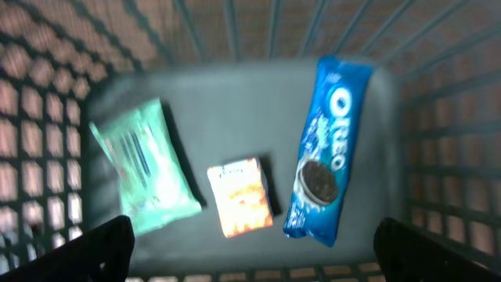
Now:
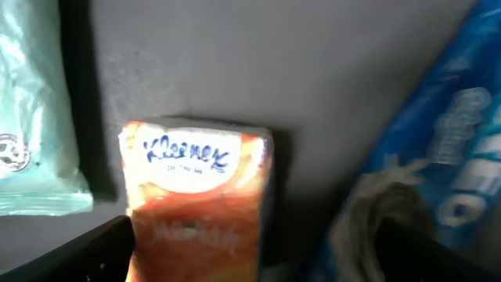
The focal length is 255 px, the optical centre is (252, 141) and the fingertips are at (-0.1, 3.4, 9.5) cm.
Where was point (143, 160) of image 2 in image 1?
[218, 181]
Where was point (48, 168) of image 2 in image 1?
[185, 196]
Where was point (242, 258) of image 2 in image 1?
[262, 203]
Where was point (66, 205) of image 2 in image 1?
[193, 211]
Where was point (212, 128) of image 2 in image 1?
[236, 163]
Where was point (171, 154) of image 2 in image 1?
[227, 173]
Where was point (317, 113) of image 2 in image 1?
[274, 145]
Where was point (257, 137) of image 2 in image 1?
[252, 158]
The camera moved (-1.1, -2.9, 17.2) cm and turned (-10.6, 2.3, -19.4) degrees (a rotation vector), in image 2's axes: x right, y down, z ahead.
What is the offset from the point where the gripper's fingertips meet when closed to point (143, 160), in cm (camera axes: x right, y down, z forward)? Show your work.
Same point in image 1: (218, 181)
Lens distortion: small
Without the rotation = (218, 181) rotated by (10.6, -2.3, 19.4) degrees = (205, 119)
Disparity in x = 205 - 143 = 62 px
Pixels from centre = 205 - 252 = -47 px
Depth = (focal length * move right - pixels from centre * move ahead) / disparity = (255 * (-1.1) - (-47) * 17.2) / 62 = (-280.5 - (-808.4)) / 62 = 527.9 / 62 = 8.5 cm
Right of the camera = (x - centre x) * depth / focal length = (143 - 252) * 8.5 / 255 = -3.6 cm
Down from the camera = (y - centre y) * depth / focal length = (160 - 141) * 8.5 / 255 = 0.6 cm
From the fingertips = (right, down, depth) - fingertips = (-3.6, 0.6, 8.5) - (-0.1, 3.4, 9.5) = (-3.5, -2.8, -1.0) cm
If I closed now, would that point be between the fingertips? no
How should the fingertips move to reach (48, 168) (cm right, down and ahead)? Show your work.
Same point in image 1: (185, 196)
Lens distortion: small
Without the rotation = (185, 196) rotated by (10.6, -2.3, 19.4) degrees = (169, 122)
Disparity in x = 169 - 48 = 121 px
Pixels from centre = 169 - 252 = -83 px
Depth = (focal length * move right - pixels from centre * move ahead) / disparity = (255 * (-1.1) - (-83) * 17.2) / 121 = (-280.5 - (-1427.6)) / 121 = 1147.1 / 121 = 9.5 cm
Right of the camera = (x - centre x) * depth / focal length = (48 - 252) * 9.5 / 255 = -7.6 cm
Down from the camera = (y - centre y) * depth / focal length = (168 - 141) * 9.5 / 255 = 1.0 cm
From the fingertips = (right, down, depth) - fingertips = (-7.6, 1.0, 9.5) - (-0.1, 3.4, 9.5) = (-7.5, -2.4, 0.0) cm
If I closed now, would that point be between the fingertips? no
